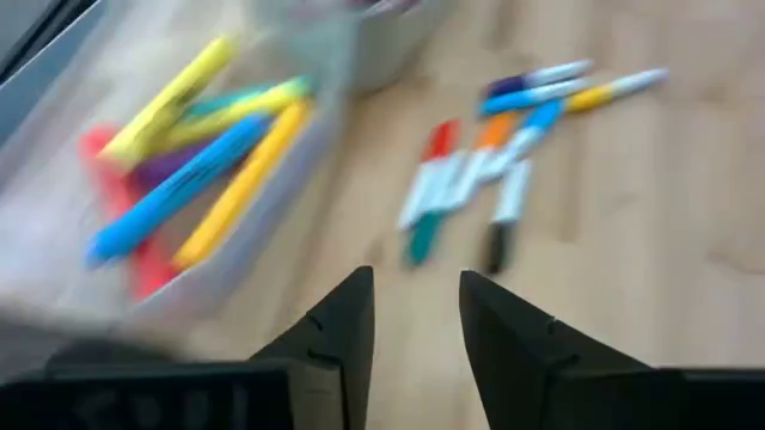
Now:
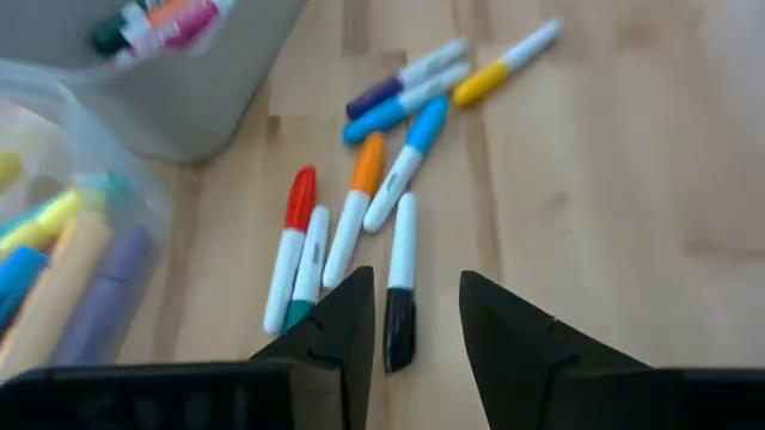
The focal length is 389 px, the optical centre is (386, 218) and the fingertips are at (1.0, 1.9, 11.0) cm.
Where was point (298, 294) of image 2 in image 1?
[434, 204]
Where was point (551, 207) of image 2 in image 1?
[620, 199]
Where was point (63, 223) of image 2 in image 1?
[283, 105]
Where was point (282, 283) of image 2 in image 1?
[420, 196]
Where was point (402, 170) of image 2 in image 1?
[521, 142]
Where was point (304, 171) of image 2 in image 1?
[450, 121]
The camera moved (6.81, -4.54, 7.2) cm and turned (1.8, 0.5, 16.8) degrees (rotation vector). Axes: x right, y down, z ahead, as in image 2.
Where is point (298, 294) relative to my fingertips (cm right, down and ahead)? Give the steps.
Match in image 1: (434, 204)
Lens distortion: small
With the camera's turn undone = (434, 204) rotated by (-1.8, -0.5, -16.8) degrees = (426, 203)
Shift in x = 426 - 298 = 128 px
Pixels from centre = 426 - 386 = 40 px
Depth = (focal length * move right - pixels from centre * move ahead) / shift = (389 * 6.81 - 40 * 7.2) / 128 = (2649.09 - 288) / 128 = 2361.09 / 128 = 18.4 cm
Right of the camera = (x - centre x) * depth / focal length = (298 - 386) * 18.4 / 389 = -4.2 cm
Down from the camera = (y - centre y) * depth / focal length = (294 - 218) * 18.4 / 389 = 3.6 cm
Offset = (right, down, depth) - fingertips = (-4.2, 3.6, 18.4) - (1.0, 1.9, 11.0) = (-5.2, 1.7, 7.4) cm
Between the fingers? no
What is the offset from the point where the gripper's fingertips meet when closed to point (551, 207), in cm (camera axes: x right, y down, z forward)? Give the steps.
Match in image 1: (620, 199)
Lens distortion: small
With the camera's turn undone = (620, 199) rotated by (-1.8, -0.5, -16.8) degrees = (601, 145)
Shift in y = 145 - 207 = -62 px
Pixels from centre = 145 - 218 = -73 px
Depth = (focal length * move down - pixels from centre * move ahead) / shift = (389 * (-4.54) - (-73) * 7.2) / (-62) = (-1766.06 - (-525.6)) / (-62) = -1240.46 / (-62) = 20.0 cm
Right of the camera = (x - centre x) * depth / focal length = (551 - 386) * 20.0 / 389 = 8.5 cm
Down from the camera = (y - centre y) * depth / focal length = (207 - 218) * 20.0 / 389 = -0.6 cm
Offset = (right, down, depth) - fingertips = (8.5, -0.6, 20.0) - (1.0, 1.9, 11.0) = (7.5, -2.5, 9.0) cm
Between the fingers? no
